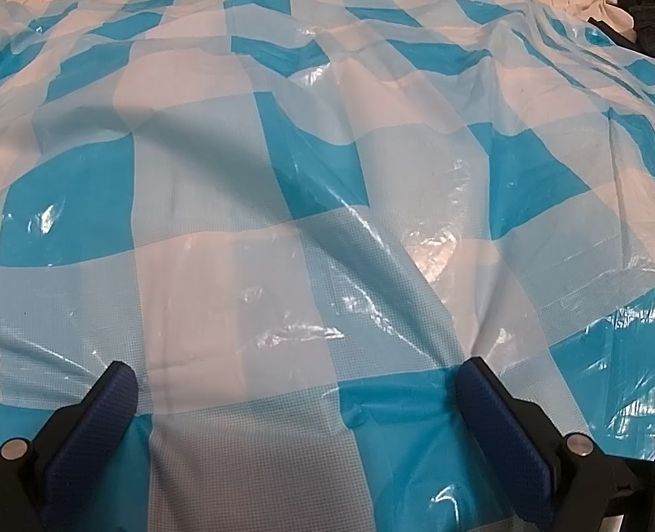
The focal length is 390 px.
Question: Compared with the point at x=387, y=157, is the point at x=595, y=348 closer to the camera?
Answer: Yep

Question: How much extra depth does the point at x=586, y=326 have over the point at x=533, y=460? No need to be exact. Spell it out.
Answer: Thirty-eight millimetres

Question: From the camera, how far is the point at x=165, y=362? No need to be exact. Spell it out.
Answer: Ninety-seven millimetres

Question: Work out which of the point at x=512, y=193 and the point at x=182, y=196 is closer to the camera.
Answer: The point at x=182, y=196

